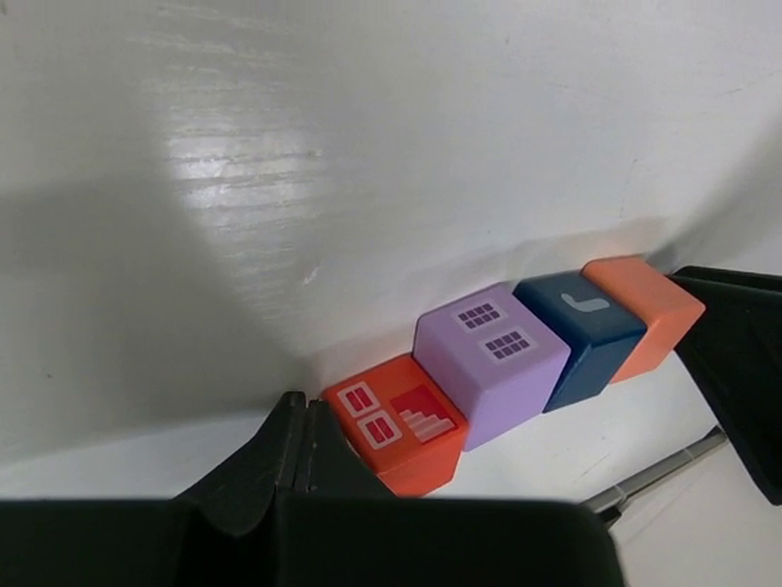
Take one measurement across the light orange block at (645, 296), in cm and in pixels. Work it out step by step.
Real size ~ 3.5 cm
Endpoints: (635, 257), (662, 360)
Size in pixels = sqrt((662 - 635)**2 + (360 - 257)**2) = 106 px
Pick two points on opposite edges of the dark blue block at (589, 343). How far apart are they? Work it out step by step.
Real size ~ 3.8 cm
Endpoints: (571, 272), (601, 391)
Size in pixels = sqrt((601 - 571)**2 + (391 - 272)**2) = 123 px
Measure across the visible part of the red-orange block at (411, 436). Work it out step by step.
Real size ~ 3.9 cm
Endpoints: (361, 373), (447, 481)
Size in pixels = sqrt((447 - 361)**2 + (481 - 373)**2) = 138 px
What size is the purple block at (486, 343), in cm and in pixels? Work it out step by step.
Real size ~ 3.9 cm
Endpoints: (463, 300), (528, 419)
Size in pixels = sqrt((528 - 463)**2 + (419 - 300)**2) = 136 px
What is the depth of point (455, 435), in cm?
14.3
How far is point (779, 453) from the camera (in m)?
0.173
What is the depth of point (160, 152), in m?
0.086
